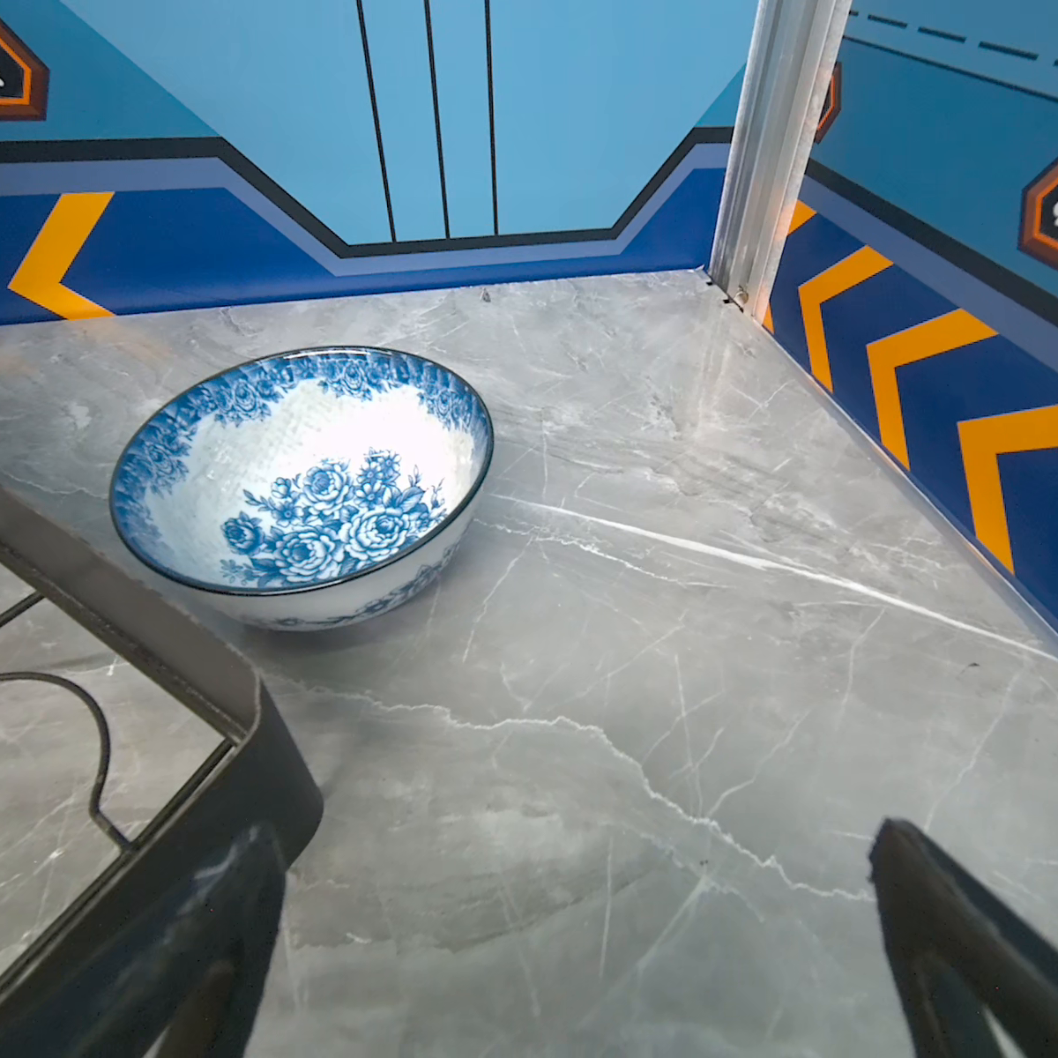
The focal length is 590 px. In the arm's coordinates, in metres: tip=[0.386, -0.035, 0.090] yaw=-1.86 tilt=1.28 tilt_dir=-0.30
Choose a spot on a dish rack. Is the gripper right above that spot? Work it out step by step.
Dish rack: pixel (141, 972)
Spot straight below the gripper: (556, 974)
Gap right in the picture ~ -0.048 m
Gap up in the picture ~ -0.018 m
Picture right, in the arm's axes = (cos(yaw), sin(yaw)) = (cos(-1.86), sin(-1.86)) = (-0.285, -0.958)
Picture up, in the arm's axes = (-sin(yaw), cos(yaw)) = (0.958, -0.285)
Move = gap right * picture right + gap up * picture up = -0.048 * (-0.285, -0.958) + (-0.018) * (0.958, -0.285) = (-0.004, 0.051) m
New position = tip + move = (0.386, -0.035) + (-0.004, 0.051) = (0.382, 0.016) m
Distance to move = sqrt((-0.004)**2 + 0.051**2) = 0.051 m
Lined up (within 0.02 m)? 0.051 >= 0.02, so no
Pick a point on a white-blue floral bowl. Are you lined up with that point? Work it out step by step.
White-blue floral bowl: pixel (294, 487)
Spot straight below the gripper: (556, 974)
Gap right in the picture ~ -0.111 m
Gap up in the picture ~ 0.152 m
Picture right, in the arm's axes = (cos(yaw), sin(yaw)) = (cos(-1.86), sin(-1.86)) = (-0.285, -0.958)
Picture up, in the arm's axes = (-sin(yaw), cos(yaw)) = (0.958, -0.285)
Move = gap right * picture right + gap up * picture up = -0.111 * (-0.285, -0.958) + 0.152 * (0.958, -0.285) = (0.177, 0.063) m
New position = tip + move = (0.386, -0.035) + (0.177, 0.063) = (0.563, 0.028) m
Distance to move = sqrt(0.177**2 + 0.063**2) = 0.188 m
Lined up (within 0.02 m)? 0.188 >= 0.02, so no
